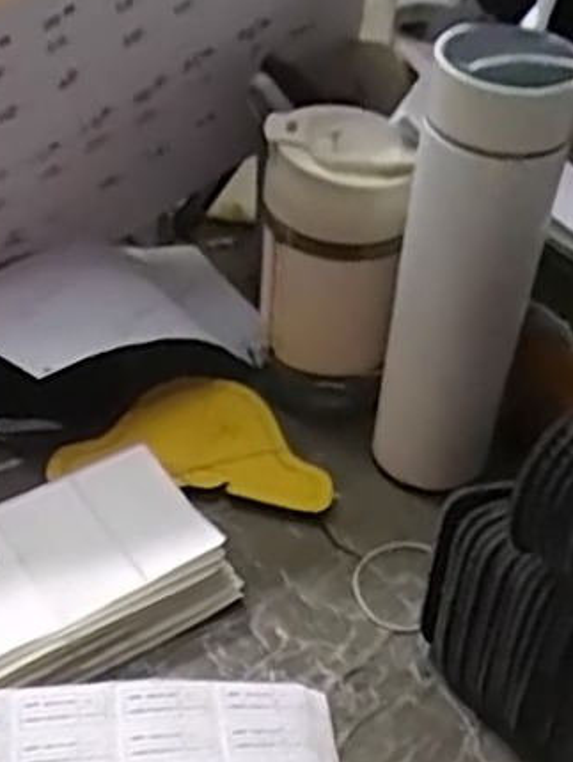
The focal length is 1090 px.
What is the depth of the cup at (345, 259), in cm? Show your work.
Endpoints: (344, 105), (328, 381)
Real span ≈ 14.7 cm
Apparent span = √((344 - 328)² + (381 - 105)²) = 276 px
Depth = focal length · real span / apparent span = 1090 · 14.7 / 276 = 58.1 cm
